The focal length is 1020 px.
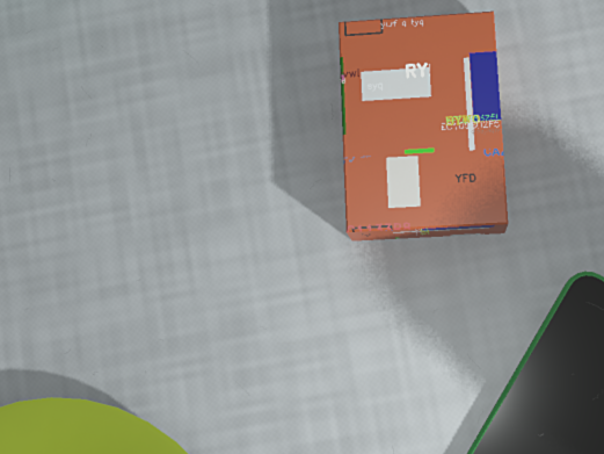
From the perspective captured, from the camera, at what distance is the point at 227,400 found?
0.473 metres

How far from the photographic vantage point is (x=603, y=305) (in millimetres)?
447

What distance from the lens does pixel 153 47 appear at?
50.3cm

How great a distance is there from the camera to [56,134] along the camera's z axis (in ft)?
1.651

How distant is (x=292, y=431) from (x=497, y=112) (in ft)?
0.557

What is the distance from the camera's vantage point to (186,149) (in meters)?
0.493

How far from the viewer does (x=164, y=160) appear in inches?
19.44

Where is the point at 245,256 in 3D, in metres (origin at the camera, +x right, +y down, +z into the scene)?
(-0.027, 0.013, 0.481)

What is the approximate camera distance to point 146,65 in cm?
50.2

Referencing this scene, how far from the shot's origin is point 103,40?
50.7 centimetres

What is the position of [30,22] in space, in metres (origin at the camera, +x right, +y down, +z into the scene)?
(-0.136, -0.102, 0.514)

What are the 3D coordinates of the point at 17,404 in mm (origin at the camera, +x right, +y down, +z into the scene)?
(-128, 80, 468)

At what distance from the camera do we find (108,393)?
1.578 ft
